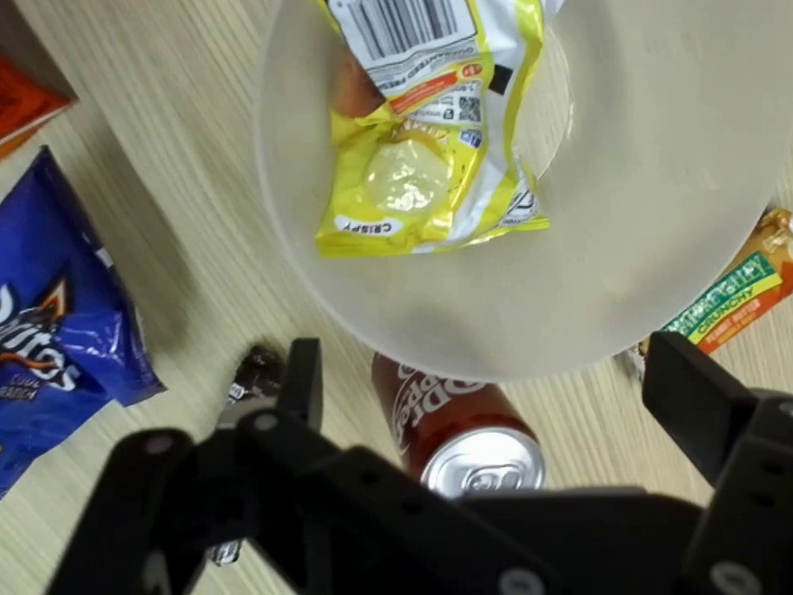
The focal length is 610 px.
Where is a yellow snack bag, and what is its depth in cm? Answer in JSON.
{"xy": [433, 184], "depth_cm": 24.6}
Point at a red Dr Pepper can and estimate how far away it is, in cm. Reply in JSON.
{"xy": [466, 443], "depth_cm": 23.8}
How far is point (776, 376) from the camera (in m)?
0.379
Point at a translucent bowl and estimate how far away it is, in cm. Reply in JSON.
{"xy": [660, 102], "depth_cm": 28.3}
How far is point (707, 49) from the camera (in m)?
0.264
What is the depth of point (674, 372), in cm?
14.5
